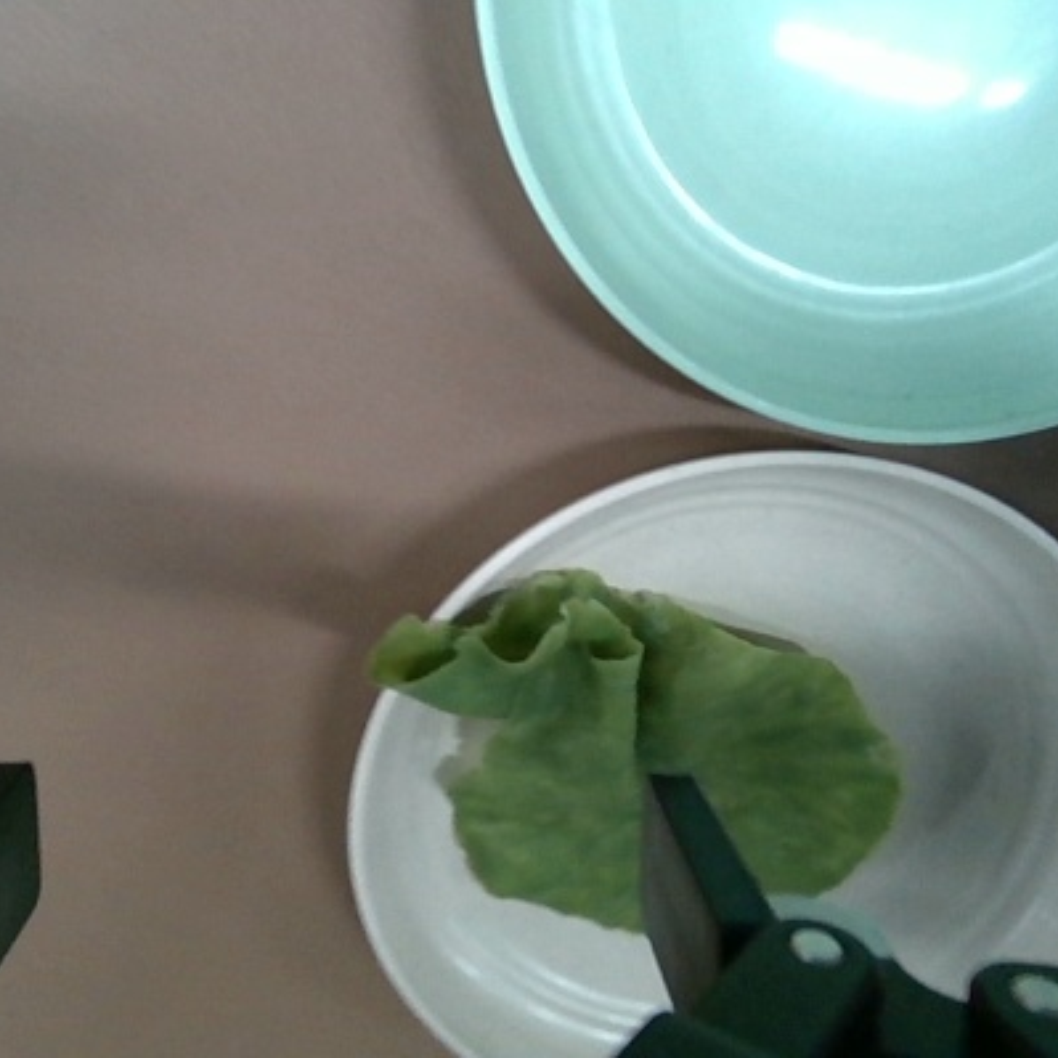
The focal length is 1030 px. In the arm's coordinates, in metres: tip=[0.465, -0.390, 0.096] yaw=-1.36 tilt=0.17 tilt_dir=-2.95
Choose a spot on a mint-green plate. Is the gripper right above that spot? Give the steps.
Mint-green plate: at (865, 70)
Where the gripper would land: (365, 579)
Offset right in the picture: about 0.111 m
Offset up in the picture: about 0.118 m
Picture right, in the arm's axes = (cos(yaw), sin(yaw)) = (cos(-1.36), sin(-1.36)) = (0.209, -0.978)
Picture up, in the arm's axes = (-sin(yaw), cos(yaw)) = (0.978, 0.209)
Move = offset right * picture right + offset up * picture up = 0.111 * (0.209, -0.978) + 0.118 * (0.978, 0.209) = (0.139, -0.084) m
Target = tip + move = (0.465, -0.390) + (0.139, -0.084) = (0.604, -0.474) m
Distance to move = sqrt(0.139^2 + (-0.084)^2) = 0.162 m
Lined up (within 0.02 m)? 0.162 >= 0.02, so no
